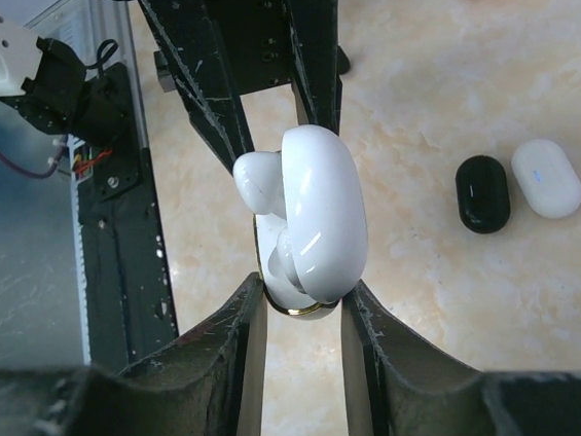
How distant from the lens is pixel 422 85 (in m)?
0.425

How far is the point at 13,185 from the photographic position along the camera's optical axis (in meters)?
0.674

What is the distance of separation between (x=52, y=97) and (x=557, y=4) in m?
0.507

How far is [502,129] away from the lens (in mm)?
380

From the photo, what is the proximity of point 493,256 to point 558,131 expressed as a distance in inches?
4.72

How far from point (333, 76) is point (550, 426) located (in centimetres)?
13.8

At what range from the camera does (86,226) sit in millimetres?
576

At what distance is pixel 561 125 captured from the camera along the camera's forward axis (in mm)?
358

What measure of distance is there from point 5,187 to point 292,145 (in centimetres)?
70.3

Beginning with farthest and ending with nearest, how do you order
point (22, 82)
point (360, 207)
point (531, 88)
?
point (22, 82) → point (531, 88) → point (360, 207)

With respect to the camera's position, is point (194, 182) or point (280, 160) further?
point (194, 182)

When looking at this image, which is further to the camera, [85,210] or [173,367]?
[85,210]

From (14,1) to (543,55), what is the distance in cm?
78.5

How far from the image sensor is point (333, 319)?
1.321ft

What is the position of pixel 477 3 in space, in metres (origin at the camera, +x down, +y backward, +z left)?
(-0.209, -0.422, -0.183)

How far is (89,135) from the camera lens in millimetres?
563

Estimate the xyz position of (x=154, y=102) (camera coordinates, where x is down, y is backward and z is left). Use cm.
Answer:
(-15.1, -59.2, 17.6)

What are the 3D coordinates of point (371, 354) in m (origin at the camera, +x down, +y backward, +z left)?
(0.025, -0.082, -0.015)

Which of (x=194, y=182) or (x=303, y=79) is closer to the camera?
(x=303, y=79)

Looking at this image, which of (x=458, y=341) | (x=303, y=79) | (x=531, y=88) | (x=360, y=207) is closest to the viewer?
(x=360, y=207)

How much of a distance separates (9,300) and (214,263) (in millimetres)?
320

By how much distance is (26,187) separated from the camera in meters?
0.659

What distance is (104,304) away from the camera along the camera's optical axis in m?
0.526
